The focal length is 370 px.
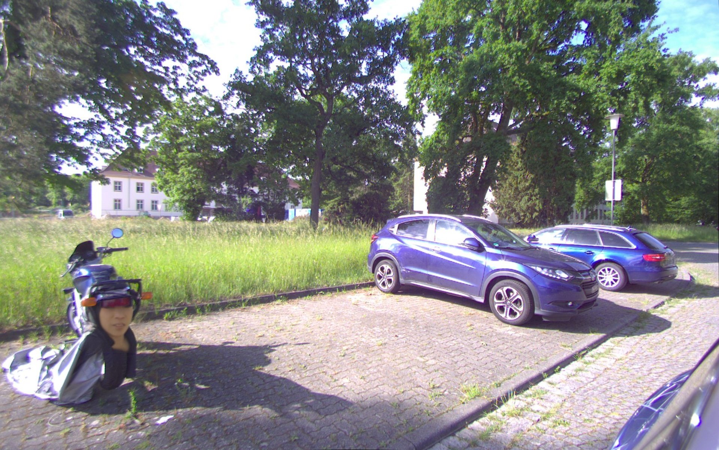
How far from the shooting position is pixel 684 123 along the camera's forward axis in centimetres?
4569

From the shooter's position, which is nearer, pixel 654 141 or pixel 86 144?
pixel 86 144

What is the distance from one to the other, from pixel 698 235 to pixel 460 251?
3614 centimetres

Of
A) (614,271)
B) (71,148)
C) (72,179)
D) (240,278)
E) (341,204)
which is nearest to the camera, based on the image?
(240,278)

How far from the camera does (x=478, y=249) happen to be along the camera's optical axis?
19.9 ft

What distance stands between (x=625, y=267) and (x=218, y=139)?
44730 millimetres

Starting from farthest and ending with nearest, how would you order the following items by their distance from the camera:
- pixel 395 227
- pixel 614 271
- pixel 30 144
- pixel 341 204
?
pixel 341 204 > pixel 30 144 > pixel 614 271 > pixel 395 227

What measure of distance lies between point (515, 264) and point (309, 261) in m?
4.34

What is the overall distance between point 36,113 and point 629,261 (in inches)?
842

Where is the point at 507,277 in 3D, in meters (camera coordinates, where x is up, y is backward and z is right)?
(-0.84, -5.67, 2.33)

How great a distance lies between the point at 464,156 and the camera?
990 inches

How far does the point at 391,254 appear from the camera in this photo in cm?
740

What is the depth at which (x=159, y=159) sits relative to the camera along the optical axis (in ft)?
150

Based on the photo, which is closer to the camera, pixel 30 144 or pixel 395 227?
pixel 395 227

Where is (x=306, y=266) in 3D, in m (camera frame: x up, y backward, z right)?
(-0.98, -8.27, -1.08)

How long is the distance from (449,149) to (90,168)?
27.1 meters

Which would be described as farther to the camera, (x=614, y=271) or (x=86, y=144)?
(x=86, y=144)

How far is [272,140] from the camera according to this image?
2362cm

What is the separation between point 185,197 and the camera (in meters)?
43.2

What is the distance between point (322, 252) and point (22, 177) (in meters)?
15.0

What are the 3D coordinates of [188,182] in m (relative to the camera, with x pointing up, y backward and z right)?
(4.65, -46.62, -20.91)

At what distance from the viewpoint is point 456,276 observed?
20.7ft

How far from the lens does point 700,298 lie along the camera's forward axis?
776 centimetres
